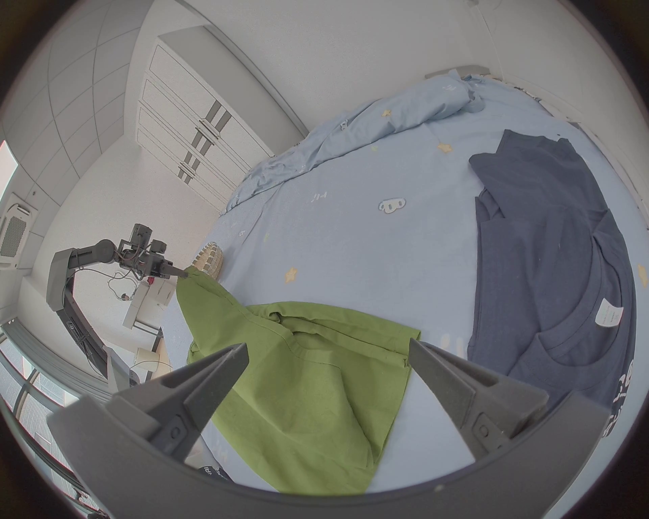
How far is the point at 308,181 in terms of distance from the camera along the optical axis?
57.2 centimetres

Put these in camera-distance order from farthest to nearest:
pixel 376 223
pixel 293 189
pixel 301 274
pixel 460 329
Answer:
1. pixel 293 189
2. pixel 301 274
3. pixel 376 223
4. pixel 460 329

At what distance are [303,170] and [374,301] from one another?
61.0 cm

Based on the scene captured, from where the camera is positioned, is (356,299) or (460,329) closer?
(460,329)

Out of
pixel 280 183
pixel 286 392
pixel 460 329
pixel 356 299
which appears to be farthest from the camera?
pixel 280 183

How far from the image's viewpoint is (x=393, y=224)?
10.74 inches

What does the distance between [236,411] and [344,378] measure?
20.4cm

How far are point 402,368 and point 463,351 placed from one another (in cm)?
6.6

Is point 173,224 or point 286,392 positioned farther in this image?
point 173,224

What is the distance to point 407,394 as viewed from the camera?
142mm

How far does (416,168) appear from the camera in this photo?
311 millimetres

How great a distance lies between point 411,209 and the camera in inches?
10.51

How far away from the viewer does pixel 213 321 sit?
288 mm

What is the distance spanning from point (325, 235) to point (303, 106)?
1.61m

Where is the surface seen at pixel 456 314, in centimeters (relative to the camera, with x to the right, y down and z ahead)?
(14.4, 6.0, 15.7)

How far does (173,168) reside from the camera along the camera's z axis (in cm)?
163.6

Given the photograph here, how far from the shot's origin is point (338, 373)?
17.5cm

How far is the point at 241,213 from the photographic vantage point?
0.89m

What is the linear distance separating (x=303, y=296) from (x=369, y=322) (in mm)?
137

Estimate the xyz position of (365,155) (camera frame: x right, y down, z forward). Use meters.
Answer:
(0.123, -0.308, 0.462)

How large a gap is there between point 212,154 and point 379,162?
1729 mm

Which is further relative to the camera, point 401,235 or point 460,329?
point 401,235

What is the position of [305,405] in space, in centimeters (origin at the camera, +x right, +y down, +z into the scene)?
(-2.0, 15.9, 15.6)
